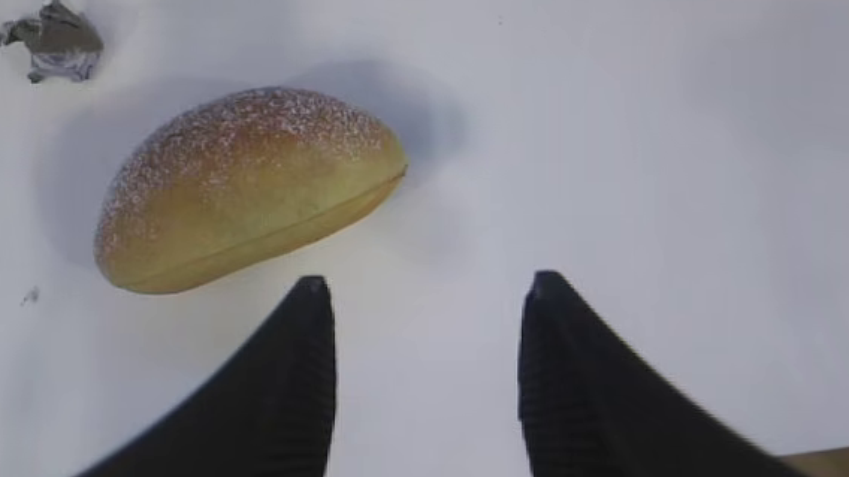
A grasp on the bread requires a jaw opening of about 6 centimetres.
From the lens, the bread is about 25 centimetres away.
Lengthwise, the bread comes in at around 11 centimetres.
